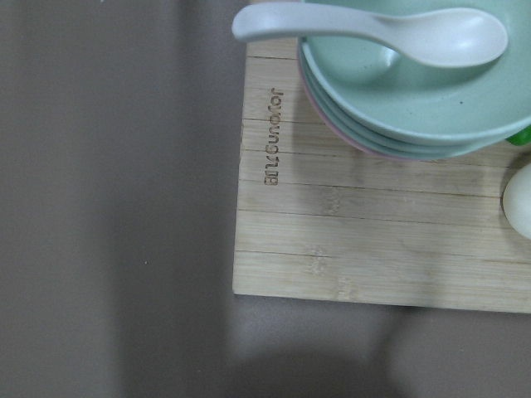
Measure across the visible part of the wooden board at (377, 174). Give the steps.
Physical span ≈ 19.5 cm
Edges: (240, 165), (505, 183)
Span in pixels = √((505 - 240)² + (183 - 165)²) = 266 px
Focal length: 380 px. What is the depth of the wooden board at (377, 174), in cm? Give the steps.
Depth = focal length · physical span / span in pixels = 380 · 19.5 / 266 = 27.9 cm
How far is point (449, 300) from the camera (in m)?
0.287
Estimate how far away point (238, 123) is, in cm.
29.3
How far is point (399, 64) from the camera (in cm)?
22.5
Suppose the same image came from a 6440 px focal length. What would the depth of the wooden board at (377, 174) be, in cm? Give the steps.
Depth = focal length · physical span / span in pixels = 6440 · 19.5 / 266 = 472.1 cm
